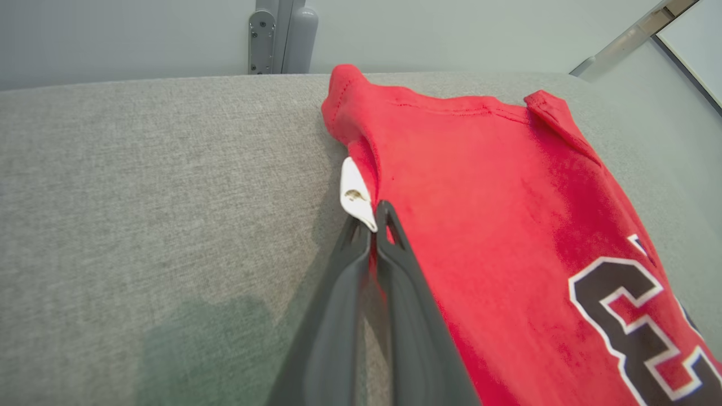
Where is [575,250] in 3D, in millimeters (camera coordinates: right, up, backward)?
(148, -39, -186)

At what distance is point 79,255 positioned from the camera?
94mm

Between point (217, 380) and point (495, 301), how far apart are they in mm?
132

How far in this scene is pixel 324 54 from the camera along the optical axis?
0.484 meters

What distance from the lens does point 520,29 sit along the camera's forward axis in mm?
592

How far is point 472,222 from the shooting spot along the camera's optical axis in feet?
0.561

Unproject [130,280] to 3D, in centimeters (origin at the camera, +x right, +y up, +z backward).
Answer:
(-8.2, -3.1, -9.5)

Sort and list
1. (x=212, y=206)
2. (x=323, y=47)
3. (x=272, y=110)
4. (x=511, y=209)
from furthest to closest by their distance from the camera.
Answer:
(x=323, y=47) → (x=511, y=209) → (x=272, y=110) → (x=212, y=206)

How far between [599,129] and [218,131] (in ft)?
1.372

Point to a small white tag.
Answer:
[355,195]

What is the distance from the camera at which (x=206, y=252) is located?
10.9 centimetres

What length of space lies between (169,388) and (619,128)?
1.714 feet

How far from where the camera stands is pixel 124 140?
0.121 m

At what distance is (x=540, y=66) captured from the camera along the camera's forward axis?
738 millimetres

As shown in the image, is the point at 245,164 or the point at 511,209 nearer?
the point at 245,164

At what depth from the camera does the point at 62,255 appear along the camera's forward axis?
92mm

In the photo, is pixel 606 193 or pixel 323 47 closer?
pixel 606 193

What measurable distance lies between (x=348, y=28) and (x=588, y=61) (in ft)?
2.566
